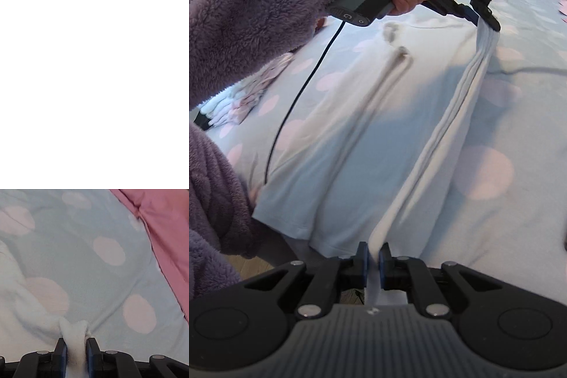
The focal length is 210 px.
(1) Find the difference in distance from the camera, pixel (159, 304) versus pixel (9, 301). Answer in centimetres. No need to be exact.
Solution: around 15 cm
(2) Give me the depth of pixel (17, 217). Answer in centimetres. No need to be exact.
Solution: around 34 cm
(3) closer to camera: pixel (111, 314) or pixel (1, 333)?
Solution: pixel (1, 333)
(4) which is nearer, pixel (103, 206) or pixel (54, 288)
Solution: pixel (54, 288)
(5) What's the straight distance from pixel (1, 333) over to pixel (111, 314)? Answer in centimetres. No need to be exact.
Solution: around 16 cm
